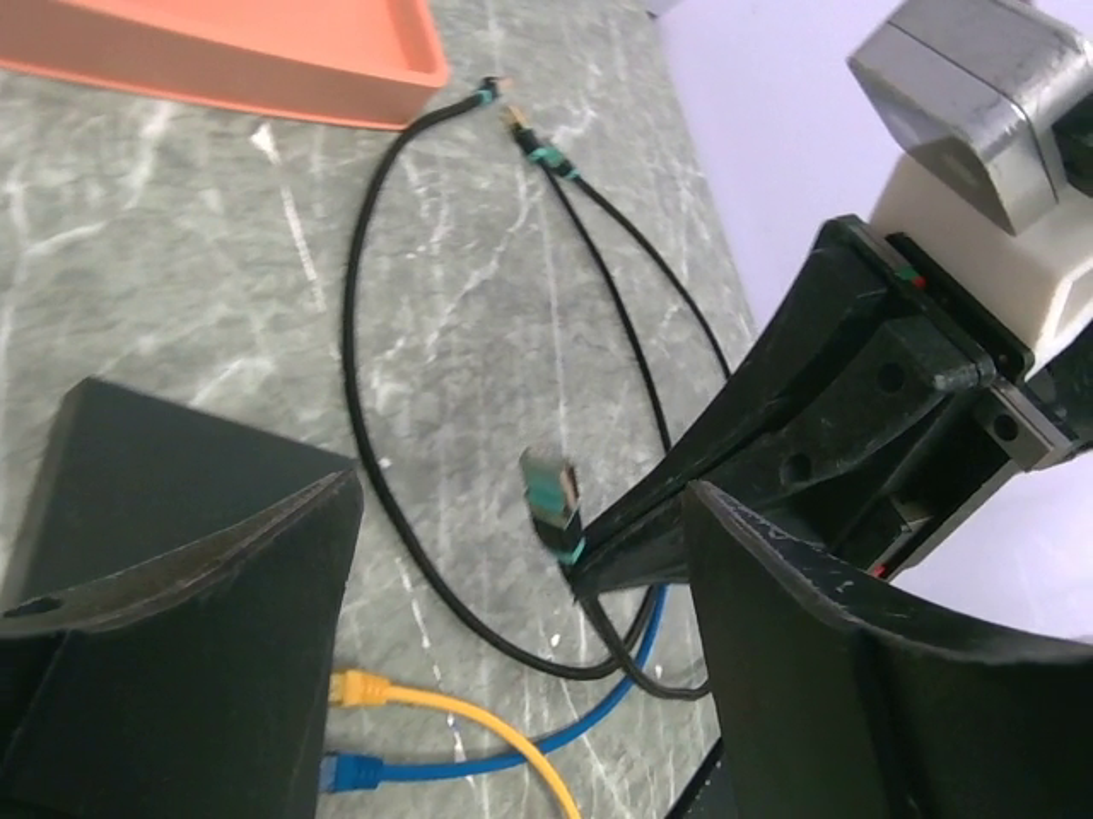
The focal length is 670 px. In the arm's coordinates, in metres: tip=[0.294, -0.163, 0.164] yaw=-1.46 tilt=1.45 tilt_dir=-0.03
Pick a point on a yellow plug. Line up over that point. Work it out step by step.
Yellow plug: at (354, 686)
Spot straight below the gripper: (208, 593)
Offset right in the image ≈ 0.057 m
Offset up in the image ≈ -0.027 m
Image right, in the arm's axes = (cos(yaw), sin(yaw)) = (cos(-1.46), sin(-1.46)) = (0.111, -0.994)
Image up, in the arm's axes = (-sin(yaw), cos(yaw)) = (0.994, 0.111)
Move = offset right × image right + offset up × image up = 0.057 × (0.111, -0.994) + (-0.027) × (0.994, 0.111) = (-0.021, -0.060) m
New position = tip + move = (0.294, -0.163) + (-0.021, -0.060) = (0.273, -0.223) m
Distance to move = √((-0.021)² + (-0.060)²) = 0.064 m
Already lined up (within 0.02 m)? 0.064 ≥ 0.02, so no
